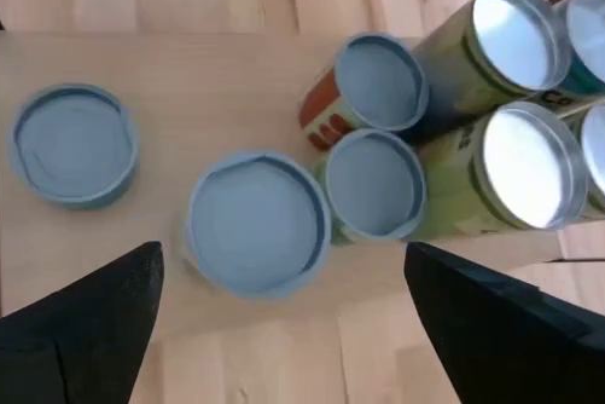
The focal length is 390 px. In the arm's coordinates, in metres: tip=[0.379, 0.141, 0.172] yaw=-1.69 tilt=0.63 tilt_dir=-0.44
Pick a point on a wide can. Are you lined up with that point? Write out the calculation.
Wide can: at (256, 221)
Going straight down, the gripper lands at: (246, 265)
Offset right in the picture: about 0.004 m
Offset up in the picture: about 0.018 m
Picture right, in the arm's axes = (cos(yaw), sin(yaw)) = (cos(-1.69), sin(-1.69)) = (-0.119, -0.993)
Picture up, in the arm's axes = (-sin(yaw), cos(yaw)) = (0.993, -0.119)
Move = offset right * picture right + offset up * picture up = 0.004 * (-0.119, -0.993) + 0.018 * (0.993, -0.119) = (0.017, -0.006) m
Target = tip + move = (0.379, 0.141) + (0.017, -0.006) = (0.396, 0.135) m
Length of the move = sqrt(0.017^2 + (-0.006)^2) = 0.018 m
Lined up (within 0.02 m)? 0.018 < 0.02, so yes
